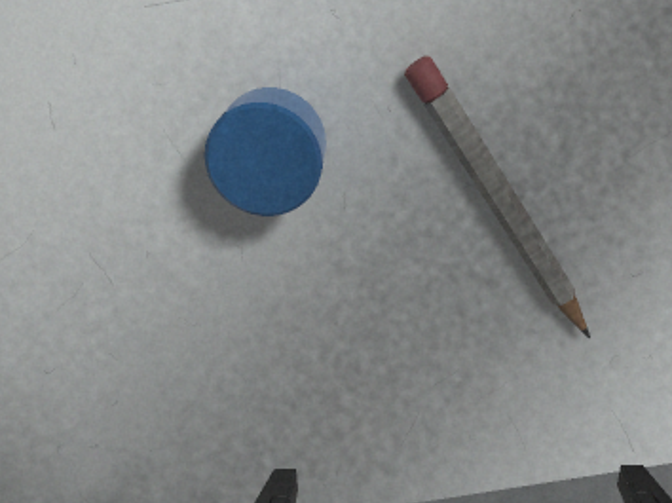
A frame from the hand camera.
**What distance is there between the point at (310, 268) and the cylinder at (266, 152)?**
It's about 0.054 m.

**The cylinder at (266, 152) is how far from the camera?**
Roughly 0.196 m from the viewpoint.

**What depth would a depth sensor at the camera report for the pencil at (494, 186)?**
That's 0.214 m.

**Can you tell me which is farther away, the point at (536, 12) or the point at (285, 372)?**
The point at (285, 372) is farther.

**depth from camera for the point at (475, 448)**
0.265 m from the camera.

